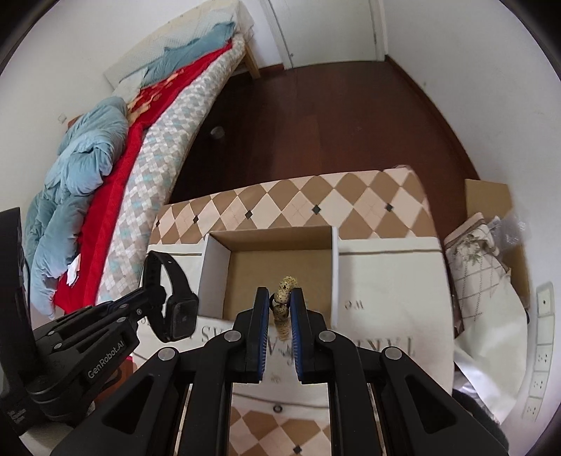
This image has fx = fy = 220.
The camera is separated from the spot at (357, 213) by 33cm.
Comparing how far the spot at (147, 307) and the spot at (207, 290) are from the camera, the nearer is the spot at (147, 307).
In this image, the depth of the spot at (322, 360) is roughly 7cm.
